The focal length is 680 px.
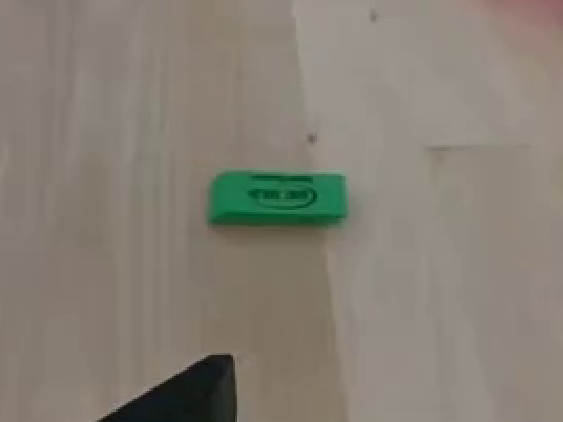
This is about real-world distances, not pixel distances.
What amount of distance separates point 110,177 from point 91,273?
0.04m

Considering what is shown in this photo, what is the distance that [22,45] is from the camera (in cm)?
30.3

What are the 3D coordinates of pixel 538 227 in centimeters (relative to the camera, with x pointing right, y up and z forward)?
(9.7, -0.6, 24.7)

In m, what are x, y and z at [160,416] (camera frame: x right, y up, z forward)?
(-0.014, -0.025, 0.081)

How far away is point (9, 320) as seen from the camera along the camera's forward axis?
221mm

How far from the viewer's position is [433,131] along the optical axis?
277mm

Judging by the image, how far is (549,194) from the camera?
0.26m

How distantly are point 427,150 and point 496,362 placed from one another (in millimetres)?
94

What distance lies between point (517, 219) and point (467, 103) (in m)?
0.06

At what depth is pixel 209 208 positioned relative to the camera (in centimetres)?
24.6

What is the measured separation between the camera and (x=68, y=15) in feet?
1.04

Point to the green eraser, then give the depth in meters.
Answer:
(280, 198), 0.246 meters

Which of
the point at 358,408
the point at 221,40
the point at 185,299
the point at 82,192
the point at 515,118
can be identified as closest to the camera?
the point at 358,408

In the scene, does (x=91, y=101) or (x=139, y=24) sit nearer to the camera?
(x=91, y=101)

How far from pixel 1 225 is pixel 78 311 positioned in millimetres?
46

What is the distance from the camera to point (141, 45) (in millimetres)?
306

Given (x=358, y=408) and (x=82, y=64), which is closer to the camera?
(x=358, y=408)

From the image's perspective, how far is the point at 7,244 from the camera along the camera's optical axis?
0.24 m
